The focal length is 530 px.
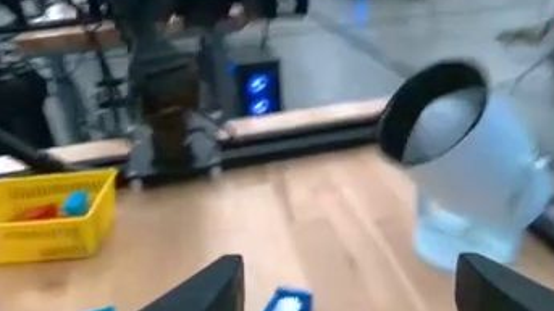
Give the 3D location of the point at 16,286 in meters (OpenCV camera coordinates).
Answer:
(-0.267, 0.135, 0.545)

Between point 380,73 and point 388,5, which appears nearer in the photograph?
point 380,73

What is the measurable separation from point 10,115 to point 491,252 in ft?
6.594

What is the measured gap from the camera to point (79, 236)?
21.81 inches

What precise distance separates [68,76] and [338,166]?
163.7 centimetres

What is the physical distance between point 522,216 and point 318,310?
0.204 m

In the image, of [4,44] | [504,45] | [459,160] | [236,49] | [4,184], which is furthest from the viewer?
[504,45]

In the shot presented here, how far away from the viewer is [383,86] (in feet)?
12.010

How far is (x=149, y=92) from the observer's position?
669 millimetres

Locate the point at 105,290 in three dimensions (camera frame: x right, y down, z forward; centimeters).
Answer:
(-17.0, 13.5, 52.3)

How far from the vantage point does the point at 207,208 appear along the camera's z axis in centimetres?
65.2

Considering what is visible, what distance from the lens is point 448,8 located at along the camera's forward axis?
17.670ft

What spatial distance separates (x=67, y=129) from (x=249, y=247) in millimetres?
1763

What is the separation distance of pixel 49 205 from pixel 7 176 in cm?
14.6

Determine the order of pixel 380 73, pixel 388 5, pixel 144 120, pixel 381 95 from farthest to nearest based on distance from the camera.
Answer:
pixel 388 5 → pixel 380 73 → pixel 381 95 → pixel 144 120

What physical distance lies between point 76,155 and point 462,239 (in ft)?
1.948

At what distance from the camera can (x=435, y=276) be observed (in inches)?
19.19

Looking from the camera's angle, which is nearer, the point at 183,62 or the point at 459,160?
the point at 459,160

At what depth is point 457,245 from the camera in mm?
509

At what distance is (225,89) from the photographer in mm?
2434

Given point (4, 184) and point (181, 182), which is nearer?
point (4, 184)

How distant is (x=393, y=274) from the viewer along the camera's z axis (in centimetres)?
49.7

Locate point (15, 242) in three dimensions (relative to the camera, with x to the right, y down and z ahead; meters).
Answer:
(-0.274, 0.092, 0.559)
